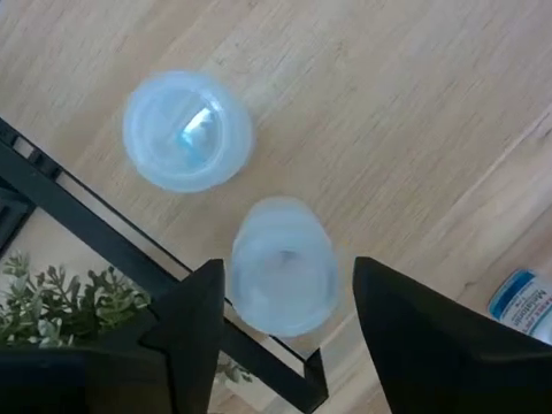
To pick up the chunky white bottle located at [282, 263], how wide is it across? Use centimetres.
Close to 2.8 cm.
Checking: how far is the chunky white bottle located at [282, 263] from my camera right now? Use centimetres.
About 10.1 cm from the camera.
